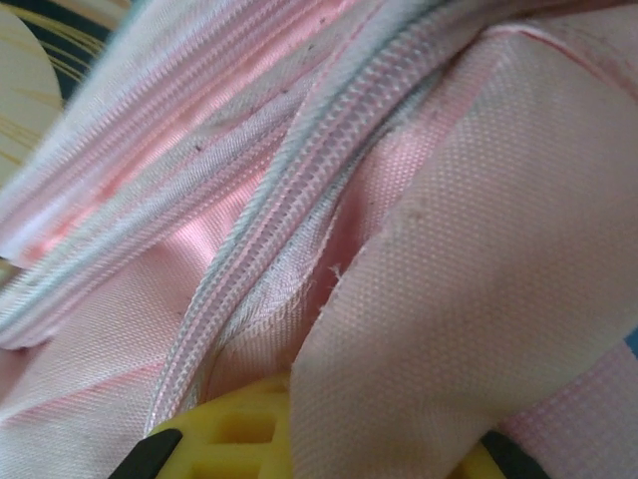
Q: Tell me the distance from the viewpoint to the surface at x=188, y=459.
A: 5.6 cm, roughly.
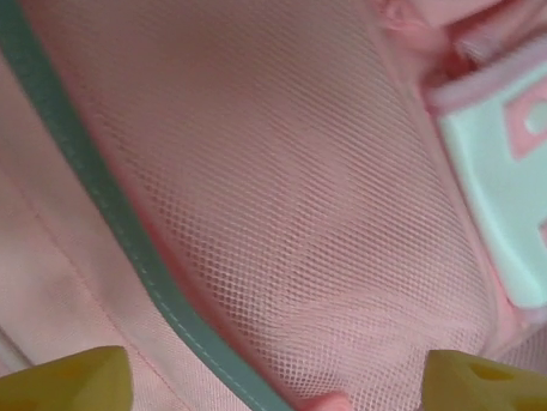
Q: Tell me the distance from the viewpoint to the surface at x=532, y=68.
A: 17.3 cm, roughly.
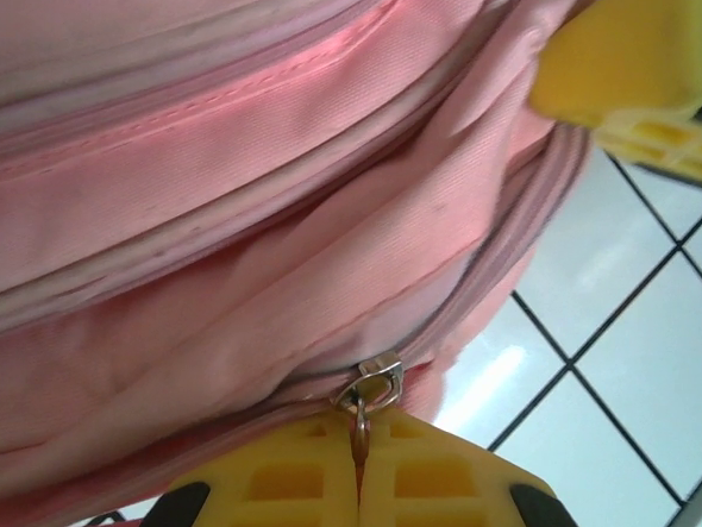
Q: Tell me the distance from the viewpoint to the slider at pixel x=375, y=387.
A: 9.0 cm, roughly.
